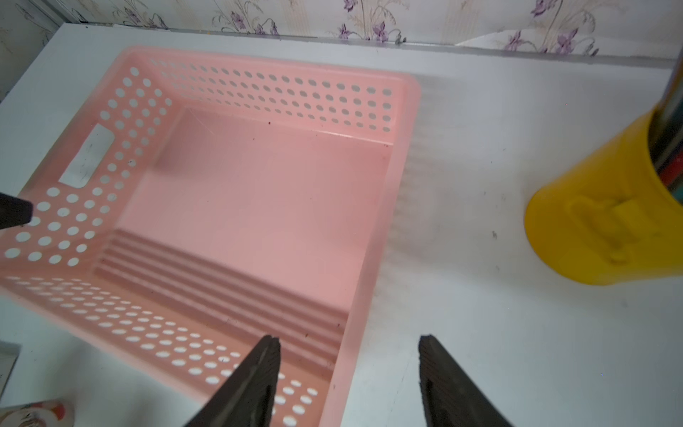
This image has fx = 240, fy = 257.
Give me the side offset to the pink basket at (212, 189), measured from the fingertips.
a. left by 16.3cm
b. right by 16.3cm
a

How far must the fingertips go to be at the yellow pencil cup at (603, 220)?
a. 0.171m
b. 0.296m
a

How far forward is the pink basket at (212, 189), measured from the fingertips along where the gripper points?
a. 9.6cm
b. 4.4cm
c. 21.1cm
c

